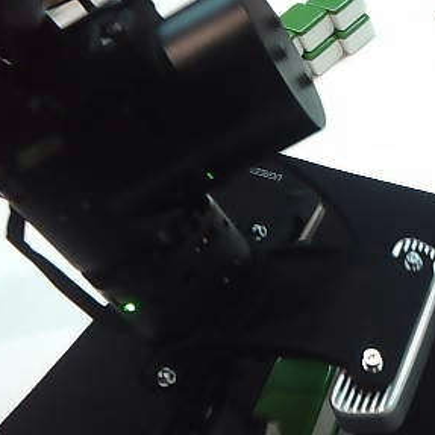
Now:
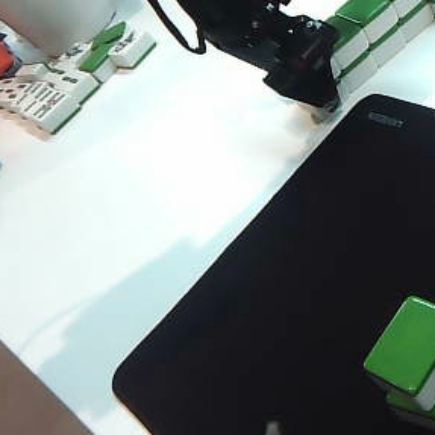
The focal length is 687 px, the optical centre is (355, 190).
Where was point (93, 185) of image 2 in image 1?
out of view
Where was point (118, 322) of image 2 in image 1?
out of view
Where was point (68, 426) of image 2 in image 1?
out of view
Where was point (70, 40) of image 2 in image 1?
out of view
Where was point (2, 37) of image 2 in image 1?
out of view
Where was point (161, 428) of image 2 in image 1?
out of view
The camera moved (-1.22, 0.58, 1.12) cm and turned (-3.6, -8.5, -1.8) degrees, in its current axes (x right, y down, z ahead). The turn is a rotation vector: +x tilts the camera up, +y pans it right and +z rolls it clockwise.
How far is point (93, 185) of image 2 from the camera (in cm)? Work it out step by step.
In image 1: out of view, so can't triangulate
Estimated depth ≈ 65.2 cm
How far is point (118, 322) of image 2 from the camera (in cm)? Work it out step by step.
In image 1: out of view, so can't triangulate
Estimated depth ≈ 50.3 cm
